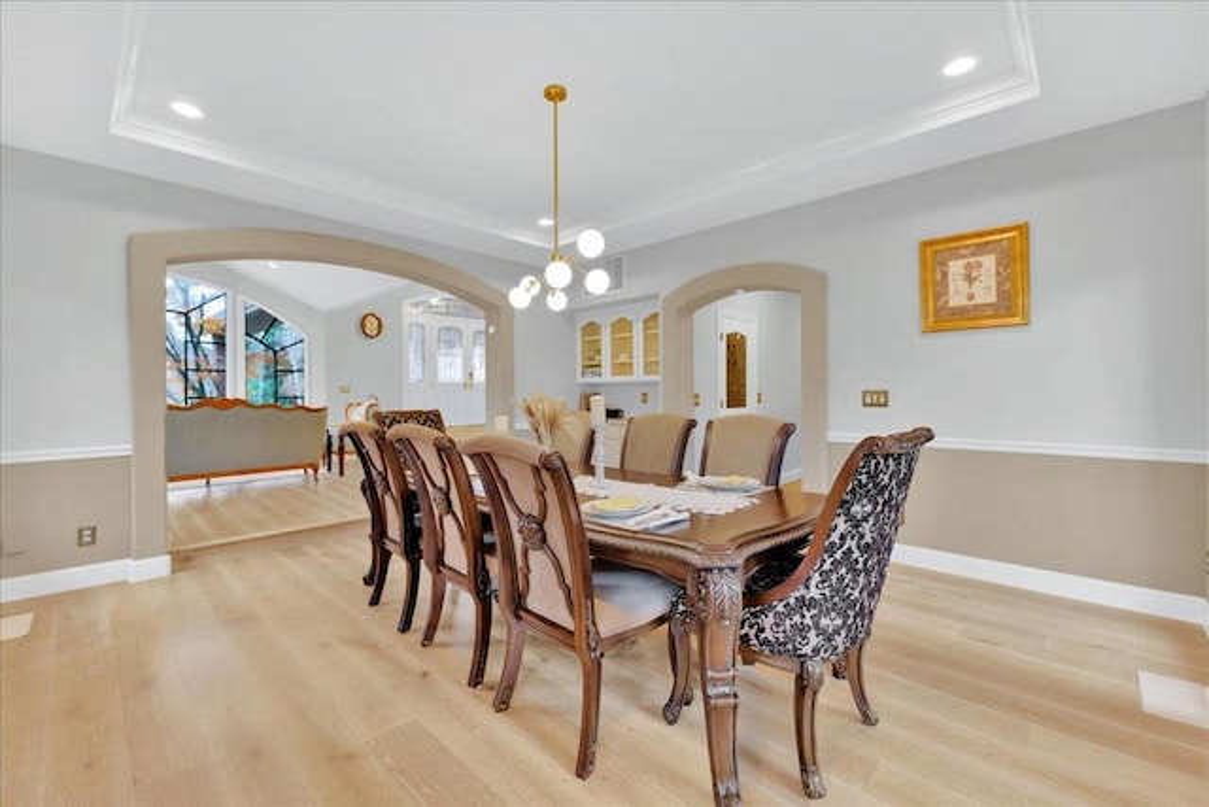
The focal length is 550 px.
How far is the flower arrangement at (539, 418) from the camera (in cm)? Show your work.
Edges: (544, 395), (544, 446)
Actual size ~ 24.2 cm
Size in pixels = 446 - 395 = 51 px
Depth = focal length * actual size / size in pixels = 550 * 24.2 / 51 = 261.0 cm
